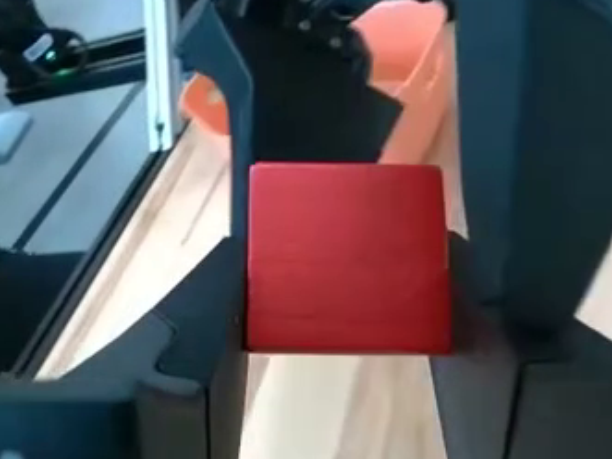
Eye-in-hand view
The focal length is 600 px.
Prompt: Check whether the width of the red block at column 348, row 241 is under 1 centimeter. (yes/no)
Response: No.

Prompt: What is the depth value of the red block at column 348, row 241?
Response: 8.9 centimeters.

